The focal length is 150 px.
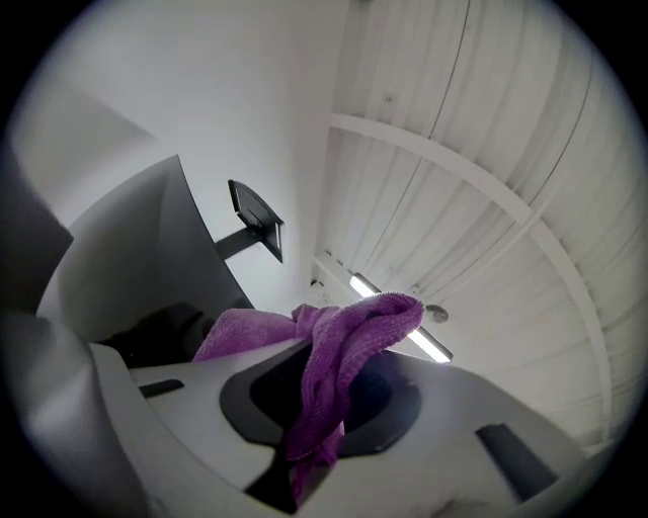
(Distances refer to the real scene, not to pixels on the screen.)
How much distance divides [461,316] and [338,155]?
6.552 ft

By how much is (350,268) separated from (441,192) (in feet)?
5.004

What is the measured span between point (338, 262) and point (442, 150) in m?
1.912

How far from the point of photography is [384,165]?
3.471 ft

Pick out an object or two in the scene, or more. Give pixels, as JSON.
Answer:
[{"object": "purple cloth", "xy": [344, 355]}]

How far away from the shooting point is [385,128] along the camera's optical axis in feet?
2.681

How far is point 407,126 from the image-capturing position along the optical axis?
0.769m

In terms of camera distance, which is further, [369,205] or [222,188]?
[369,205]

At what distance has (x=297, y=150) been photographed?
1.009 meters

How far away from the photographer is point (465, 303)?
3.575ft

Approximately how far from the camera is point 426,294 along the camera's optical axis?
141.5 cm

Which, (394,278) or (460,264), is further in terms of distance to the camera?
(394,278)

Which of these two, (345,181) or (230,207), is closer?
(230,207)

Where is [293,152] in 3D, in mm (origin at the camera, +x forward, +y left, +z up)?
(998, 235, 811)

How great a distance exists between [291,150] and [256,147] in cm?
28.0

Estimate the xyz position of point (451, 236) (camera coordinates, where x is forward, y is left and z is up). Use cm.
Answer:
(96.6, -96.2, 18.4)

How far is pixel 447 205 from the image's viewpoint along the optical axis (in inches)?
34.78

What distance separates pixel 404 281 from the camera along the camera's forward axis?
1568 mm
